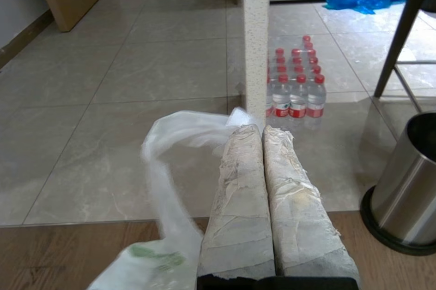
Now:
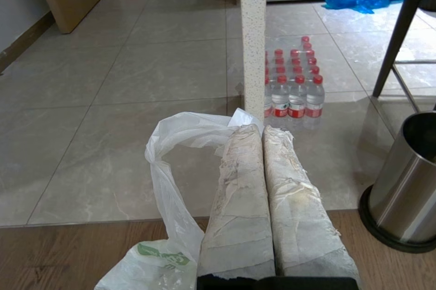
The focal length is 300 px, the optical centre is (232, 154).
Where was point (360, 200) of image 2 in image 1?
[362, 201]
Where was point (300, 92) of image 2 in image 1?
[301, 92]
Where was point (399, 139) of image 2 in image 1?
[403, 140]
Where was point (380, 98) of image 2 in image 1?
[381, 98]
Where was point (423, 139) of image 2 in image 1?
[426, 140]
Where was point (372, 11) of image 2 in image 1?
[373, 12]
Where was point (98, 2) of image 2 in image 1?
[97, 0]
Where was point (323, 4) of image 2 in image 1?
[324, 4]
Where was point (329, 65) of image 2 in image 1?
[330, 65]
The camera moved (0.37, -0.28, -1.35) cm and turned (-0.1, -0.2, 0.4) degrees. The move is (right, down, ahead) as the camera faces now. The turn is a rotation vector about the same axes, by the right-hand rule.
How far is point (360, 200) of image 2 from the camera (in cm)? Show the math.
Match in image 1: (362, 201)
Lens distortion: small
With the camera's turn undone = (362, 201) rotated by (0.1, 0.2, -0.4) degrees = (364, 200)
Shift in x = 364 - 360 = 4 px, too small to triangulate
Depth ≈ 87.6 cm
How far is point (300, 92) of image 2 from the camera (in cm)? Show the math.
Match in image 1: (301, 92)
Lens distortion: small
With the camera's turn undone = (301, 92) rotated by (0.1, 0.2, -0.4) degrees = (302, 91)
Shift in x = 302 - 300 = 2 px, too small to triangulate
Depth ≈ 102.7 cm
